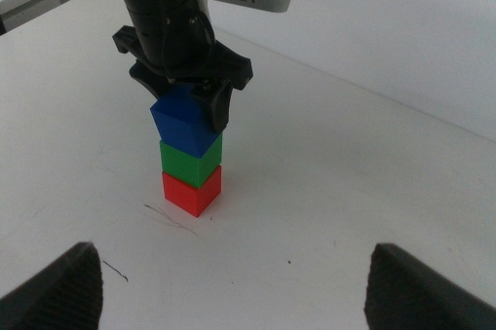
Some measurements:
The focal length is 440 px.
Please find the distance between the green cube near (190, 168) and the gripper's fingertips.
A. 0.553 m
B. 0.862 m
C. 0.227 m
D. 0.354 m
D. 0.354 m
